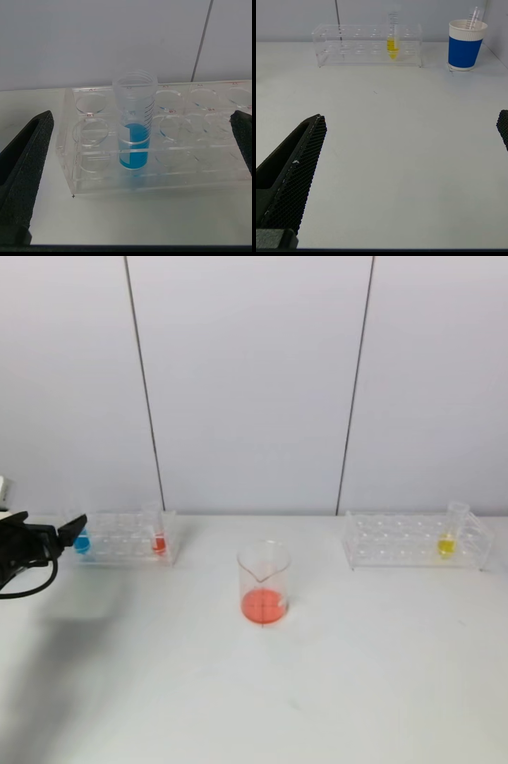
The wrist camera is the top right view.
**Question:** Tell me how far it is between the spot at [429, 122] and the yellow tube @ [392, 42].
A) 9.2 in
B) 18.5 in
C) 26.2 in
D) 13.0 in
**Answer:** A)

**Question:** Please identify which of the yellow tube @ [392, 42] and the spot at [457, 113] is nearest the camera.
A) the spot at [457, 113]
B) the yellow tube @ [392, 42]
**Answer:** A)

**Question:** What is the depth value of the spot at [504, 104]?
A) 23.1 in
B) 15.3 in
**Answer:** B)

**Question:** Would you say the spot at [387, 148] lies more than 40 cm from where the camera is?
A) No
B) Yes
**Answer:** A)

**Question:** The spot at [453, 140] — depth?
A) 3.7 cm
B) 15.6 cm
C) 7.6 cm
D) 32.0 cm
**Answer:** D)

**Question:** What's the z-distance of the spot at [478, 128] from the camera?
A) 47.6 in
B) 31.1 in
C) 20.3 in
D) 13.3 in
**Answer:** D)

